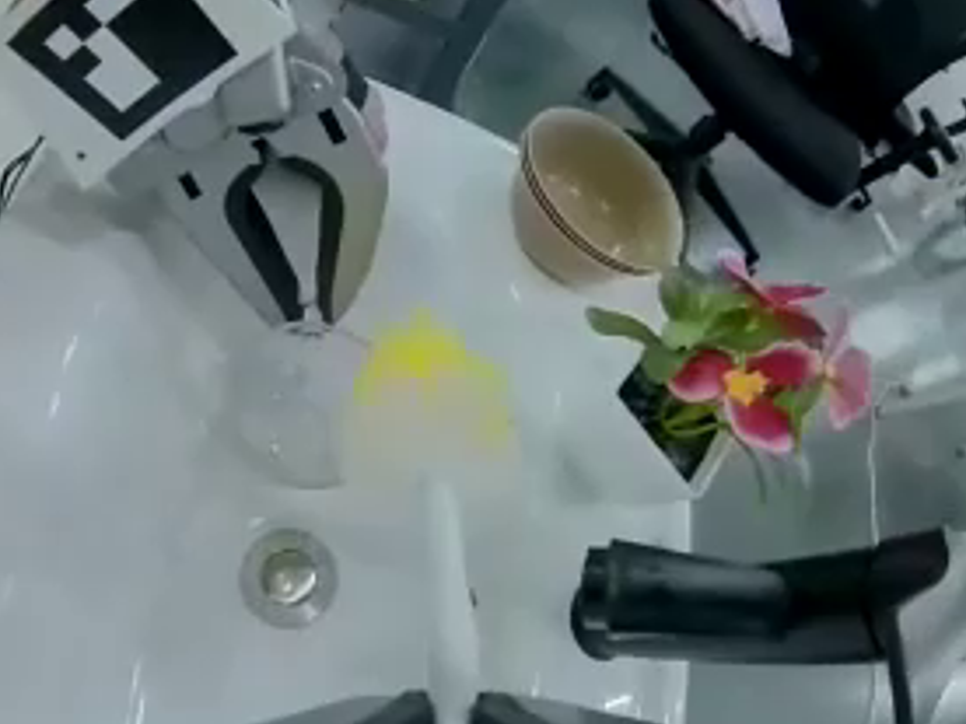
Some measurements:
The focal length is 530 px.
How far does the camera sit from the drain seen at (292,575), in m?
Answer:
0.226 meters
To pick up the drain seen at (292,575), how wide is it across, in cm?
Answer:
4.2 centimeters
